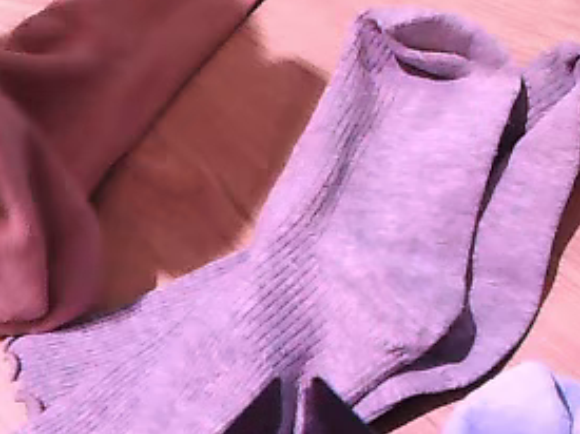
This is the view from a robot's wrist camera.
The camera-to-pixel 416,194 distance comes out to 320 millimetres.
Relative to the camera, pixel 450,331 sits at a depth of 302 millimetres.
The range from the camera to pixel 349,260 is 315 millimetres.
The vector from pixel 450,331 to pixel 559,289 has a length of 42 millimetres.
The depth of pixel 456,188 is 314 millimetres.
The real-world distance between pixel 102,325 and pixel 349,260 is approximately 87 millimetres.
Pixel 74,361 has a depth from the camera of 318 millimetres.
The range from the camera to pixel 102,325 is 324 millimetres.
